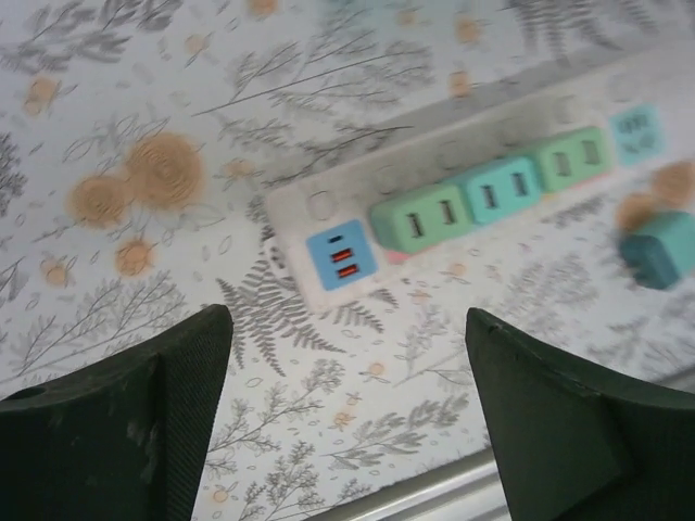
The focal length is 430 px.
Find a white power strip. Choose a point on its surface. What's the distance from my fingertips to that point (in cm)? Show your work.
Where the fingertips would meet: at (346, 315), depth ≈ 14.9 cm
White power strip: at (333, 198), depth ≈ 24.7 cm
Ahead = object depth − fingertip depth = 24.7 − 14.9 = 9.8 cm
Right of the fingertips ≈ -0.7 cm
Down from the fingertips ≈ -5.5 cm
Total distance = √(ahead² + right² + down²) = √(9.8² + (-0.7)² + (-5.5)²) = 11.3 cm
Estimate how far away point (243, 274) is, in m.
0.27
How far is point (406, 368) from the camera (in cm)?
29.9
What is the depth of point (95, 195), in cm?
25.3
